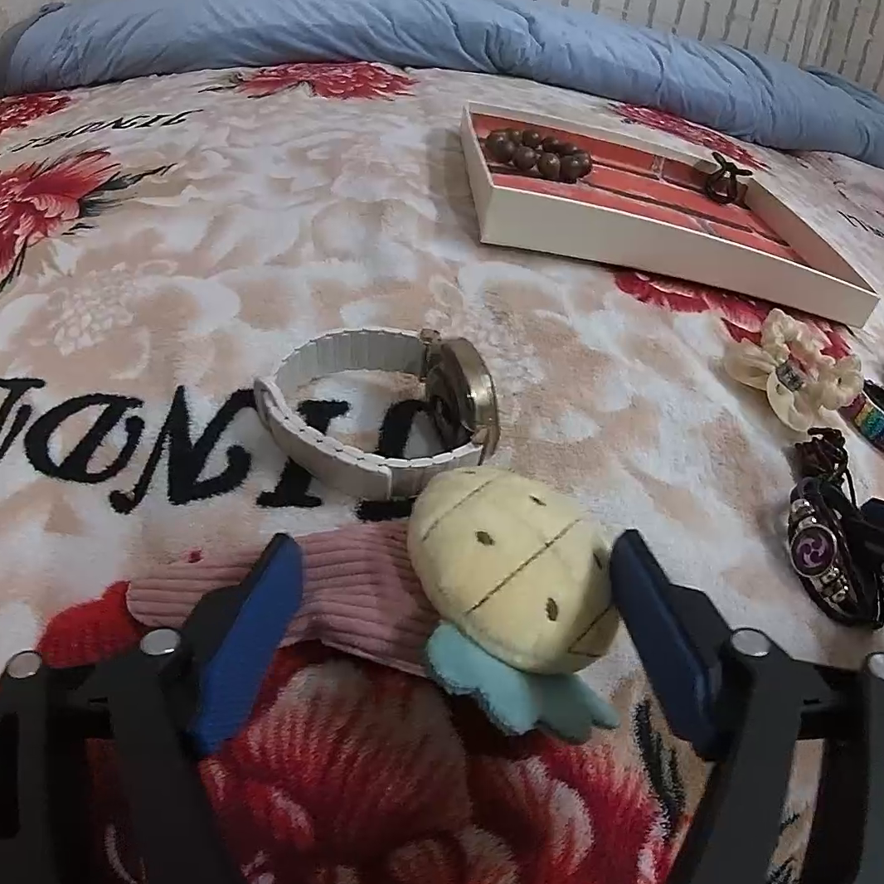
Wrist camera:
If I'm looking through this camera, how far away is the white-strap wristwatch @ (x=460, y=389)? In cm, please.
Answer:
roughly 15.9 centimeters
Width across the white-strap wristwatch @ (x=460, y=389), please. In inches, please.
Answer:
roughly 2.9 inches
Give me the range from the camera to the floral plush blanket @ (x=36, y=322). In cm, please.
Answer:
roughly 18.5 centimeters
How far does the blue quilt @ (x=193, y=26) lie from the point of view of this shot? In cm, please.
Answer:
roughly 57.0 centimeters
